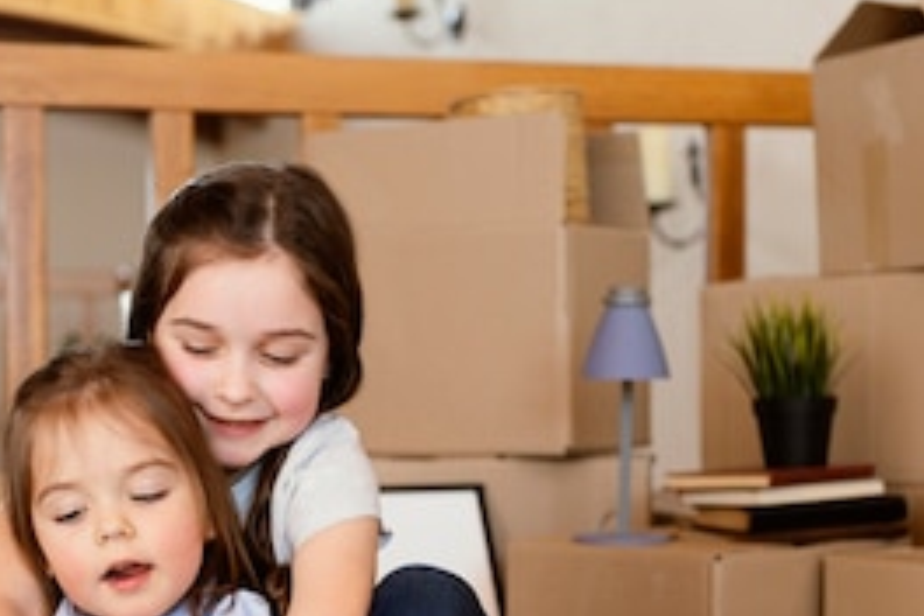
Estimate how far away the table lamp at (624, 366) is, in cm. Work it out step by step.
Edge pixels: (627, 286), (622, 545)
Real size ~ 30.4 cm
Size in the image = sqrt((627 - 622)**2 + (545 - 286)**2) = 259 px
Focal length ~ 2010 px
Distance from the camera = focal length * real size / size in the image = 2010 * 30.4 / 259 = 235.9 cm
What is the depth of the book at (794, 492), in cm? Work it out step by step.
Edge pixels: (682, 502), (886, 485)
Real size ~ 24.1 cm
Size in the image = sqrt((886 - 682)**2 + (502 - 485)**2) = 205 px
Distance from the camera = focal length * real size / size in the image = 2010 * 24.1 / 205 = 236.3 cm
